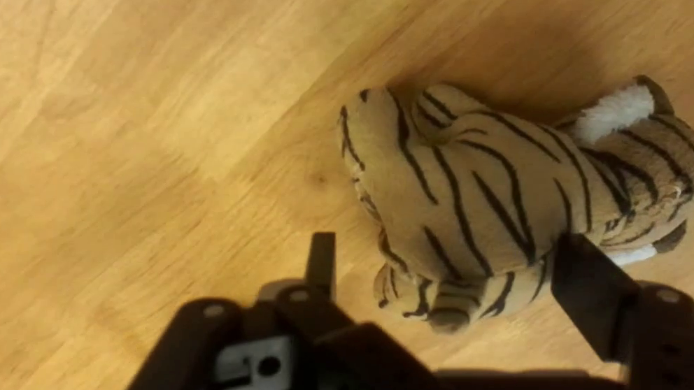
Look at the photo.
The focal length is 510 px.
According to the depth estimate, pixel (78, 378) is 288 mm from the camera.
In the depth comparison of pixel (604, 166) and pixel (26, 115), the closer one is pixel (604, 166).
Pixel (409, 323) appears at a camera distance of 265 mm.
